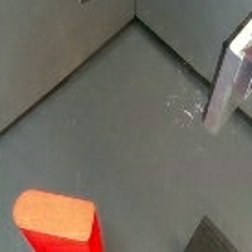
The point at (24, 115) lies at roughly 0.343 m from the camera.
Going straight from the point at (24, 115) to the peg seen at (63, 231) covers 0.188 m.
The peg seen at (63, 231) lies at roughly 0.184 m from the camera.
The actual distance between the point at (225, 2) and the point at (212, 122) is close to 0.245 m.
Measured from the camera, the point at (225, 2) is 0.338 m away.
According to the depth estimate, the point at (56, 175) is 0.311 m from the camera.
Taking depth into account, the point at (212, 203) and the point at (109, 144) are 0.119 m apart.
